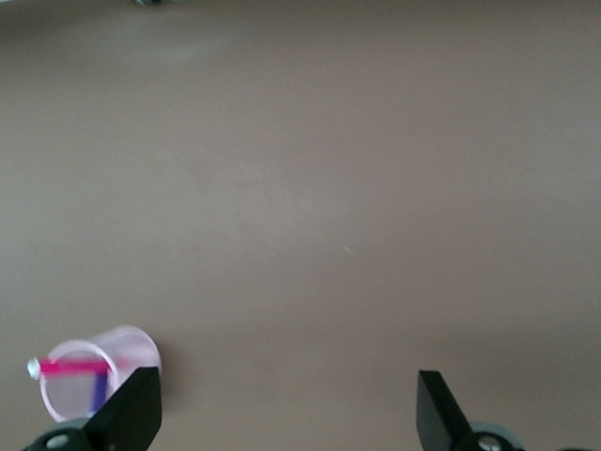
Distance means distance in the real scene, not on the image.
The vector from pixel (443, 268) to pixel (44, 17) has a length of 618 mm.
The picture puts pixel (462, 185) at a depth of 501 mm.
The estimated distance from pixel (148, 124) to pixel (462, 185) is 400 mm.
